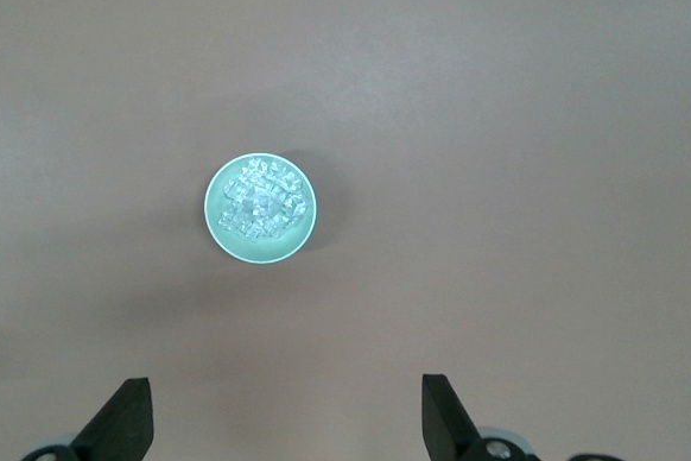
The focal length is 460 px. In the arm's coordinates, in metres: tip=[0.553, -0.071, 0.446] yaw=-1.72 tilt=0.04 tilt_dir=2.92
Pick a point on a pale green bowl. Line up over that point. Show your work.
Pale green bowl: at (268, 250)
Going straight down, the gripper lands at: (306, 211)
Offset right in the picture: about -0.049 m
Offset up in the picture: about -0.050 m
Picture right, in the arm's axes = (cos(yaw), sin(yaw)) = (cos(-1.72), sin(-1.72)) = (-0.149, -0.989)
Picture up, in the arm's axes = (-sin(yaw), cos(yaw)) = (0.989, -0.149)
Move = offset right * picture right + offset up * picture up = -0.049 * (-0.149, -0.989) + (-0.050) * (0.989, -0.149) = (-0.042, 0.056) m
Goal = tip + move = (0.553, -0.071) + (-0.042, 0.056) = (0.511, -0.015) m
Length of the move = sqrt((-0.042)^2 + 0.056^2) = 0.070 m
Lined up to begin with (within 0.02 m)? 0.070 >= 0.02, so no
